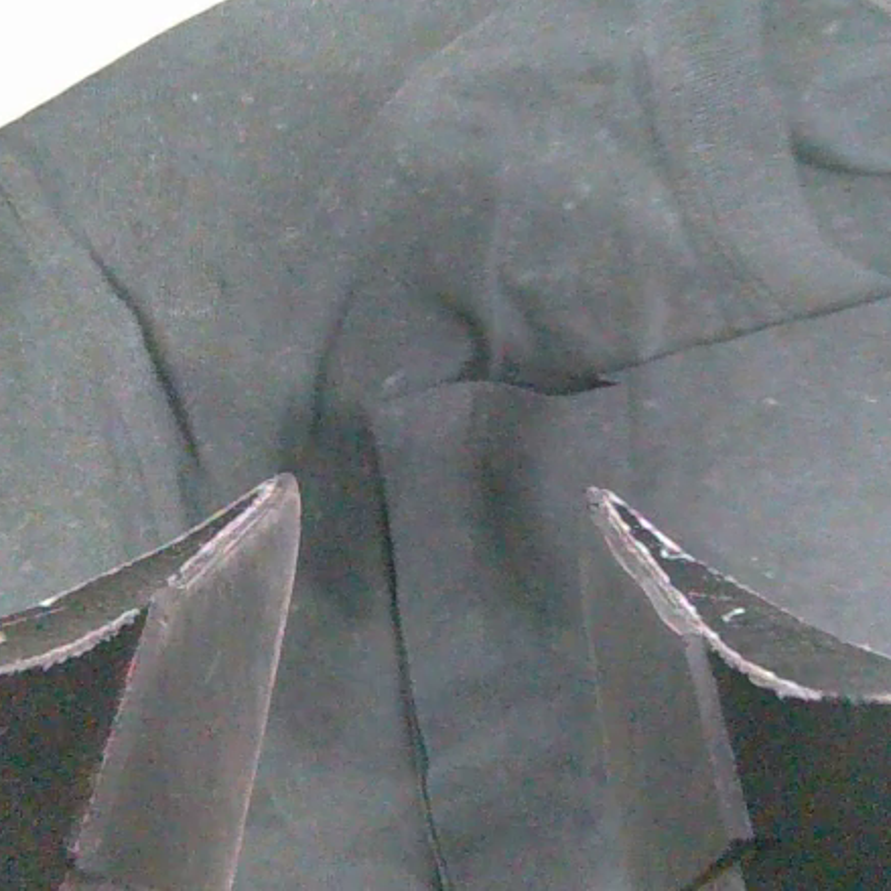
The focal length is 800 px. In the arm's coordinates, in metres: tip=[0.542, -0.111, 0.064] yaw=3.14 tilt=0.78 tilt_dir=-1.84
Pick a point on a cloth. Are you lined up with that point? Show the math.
Cloth: pixel (488, 220)
Spot straight below the gripper: (403, 461)
Error right in the image ≈ 0.019 m
Error up in the image ≈ 0.056 m
Image right, in the arm's axes = (cos(yaw), sin(yaw)) = (cos(3.14), sin(3.14)) = (-1.000, 0.002)
Image up, in the arm's axes = (-sin(yaw), cos(yaw)) = (-0.002, -1.000)
Move = error right · image right + error up · image up = 0.019 · (-1.000, 0.002) + 0.056 · (-0.002, -1.000) = (-0.019, -0.056) m
Target = tip + move = (0.542, -0.111) + (-0.019, -0.056) = (0.523, -0.167) m
Distance to move = √((-0.019)² + (-0.056)²) = 0.059 m
Lined up (within 0.02 m)? 0.059 ≥ 0.02, so no
